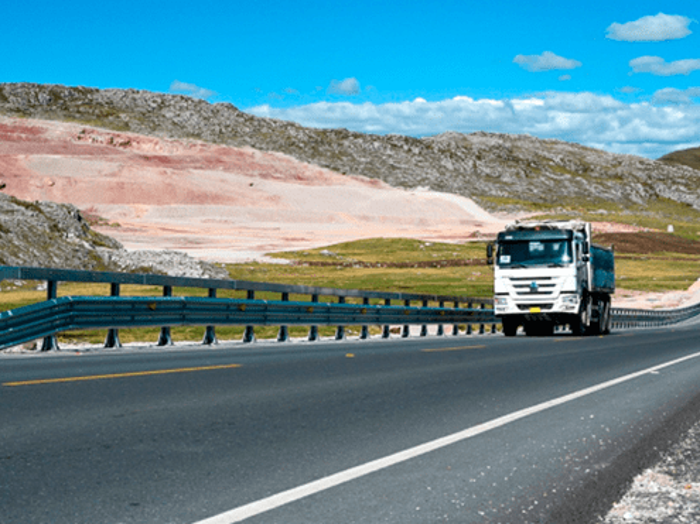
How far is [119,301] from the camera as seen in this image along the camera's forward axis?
14767 millimetres

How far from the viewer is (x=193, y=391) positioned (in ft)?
31.9

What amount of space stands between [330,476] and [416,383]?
571cm

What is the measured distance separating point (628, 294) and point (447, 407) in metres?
67.4

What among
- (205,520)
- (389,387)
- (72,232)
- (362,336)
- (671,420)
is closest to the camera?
(205,520)

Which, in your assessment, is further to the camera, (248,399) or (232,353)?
(232,353)

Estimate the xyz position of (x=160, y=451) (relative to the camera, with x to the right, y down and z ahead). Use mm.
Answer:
(-1435, 1435, 6597)

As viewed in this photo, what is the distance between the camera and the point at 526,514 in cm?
532

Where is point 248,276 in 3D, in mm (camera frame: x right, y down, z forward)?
(-6271, 873, 53684)

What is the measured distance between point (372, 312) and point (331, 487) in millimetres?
18075

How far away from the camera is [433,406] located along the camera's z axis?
31.8ft

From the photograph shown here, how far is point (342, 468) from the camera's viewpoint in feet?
21.0

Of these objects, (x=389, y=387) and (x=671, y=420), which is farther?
(x=389, y=387)

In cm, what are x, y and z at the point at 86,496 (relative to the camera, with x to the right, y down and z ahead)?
(-159, 142, 527)

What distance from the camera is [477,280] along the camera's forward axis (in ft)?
217

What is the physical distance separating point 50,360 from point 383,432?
632 cm

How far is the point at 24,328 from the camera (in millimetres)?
13160

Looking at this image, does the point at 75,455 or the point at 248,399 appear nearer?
the point at 75,455

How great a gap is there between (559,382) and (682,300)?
2630 inches

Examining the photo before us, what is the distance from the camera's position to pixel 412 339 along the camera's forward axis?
2403 cm

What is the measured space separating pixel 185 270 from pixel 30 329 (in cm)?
2809

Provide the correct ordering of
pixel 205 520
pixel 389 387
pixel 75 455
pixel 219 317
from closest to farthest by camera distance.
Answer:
pixel 205 520, pixel 75 455, pixel 389 387, pixel 219 317

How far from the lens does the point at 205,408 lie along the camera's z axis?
28.3 feet
